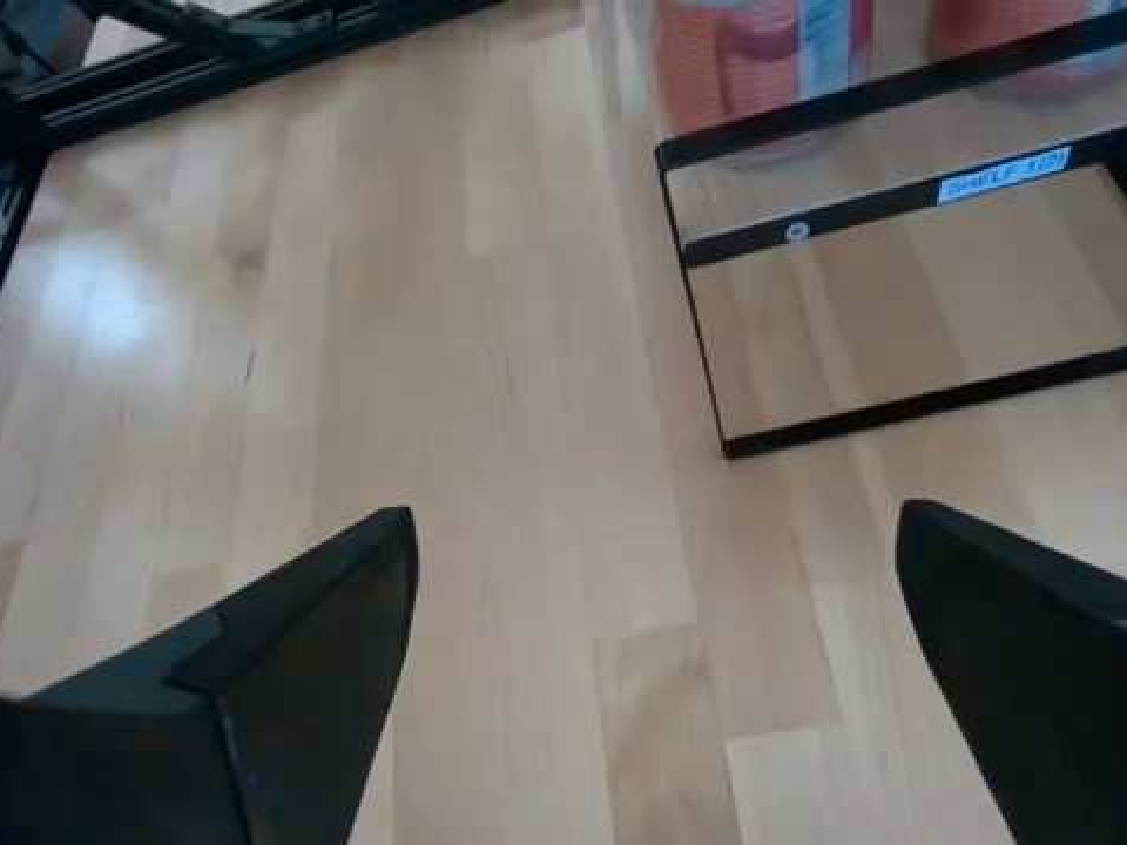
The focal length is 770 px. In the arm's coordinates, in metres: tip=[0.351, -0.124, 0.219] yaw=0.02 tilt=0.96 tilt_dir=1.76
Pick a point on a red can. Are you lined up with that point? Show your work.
Red can: pixel (754, 55)
Going straight down, the gripper lands at: (750, 782)
Offset right in the image ≈ 0.030 m
Offset up in the image ≈ 0.148 m
Image right, in the arm's axes = (cos(yaw), sin(yaw)) = (cos(0.02), sin(0.02)) = (1.000, 0.020)
Image up, in the arm's axes = (-sin(yaw), cos(yaw)) = (-0.020, 1.000)
Move = offset right × image right + offset up × image up = 0.030 × (1.000, 0.020) + 0.148 × (-0.020, 1.000) = (0.027, 0.149) m
New position = tip + move = (0.351, -0.124) + (0.027, 0.149) = (0.378, 0.025) m
Distance to move = √(0.027² + 0.149²) = 0.151 m
Lined up (within 0.02 m)? 0.151 ≥ 0.02, so no
